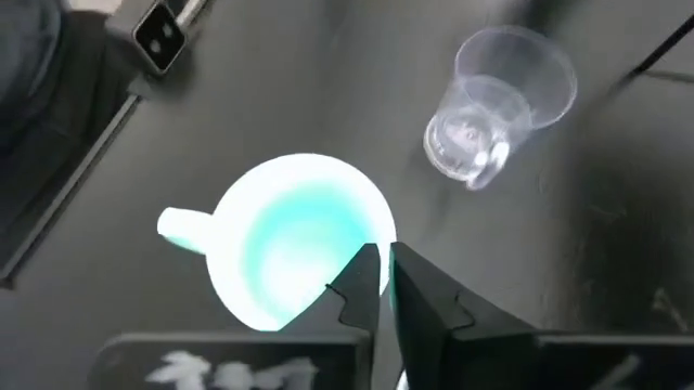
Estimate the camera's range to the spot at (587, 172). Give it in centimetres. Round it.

29

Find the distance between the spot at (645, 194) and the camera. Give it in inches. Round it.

11

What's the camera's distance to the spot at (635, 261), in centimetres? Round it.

27

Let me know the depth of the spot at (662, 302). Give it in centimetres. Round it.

26

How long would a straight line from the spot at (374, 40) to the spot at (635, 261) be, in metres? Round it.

0.29

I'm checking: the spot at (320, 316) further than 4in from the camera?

No.

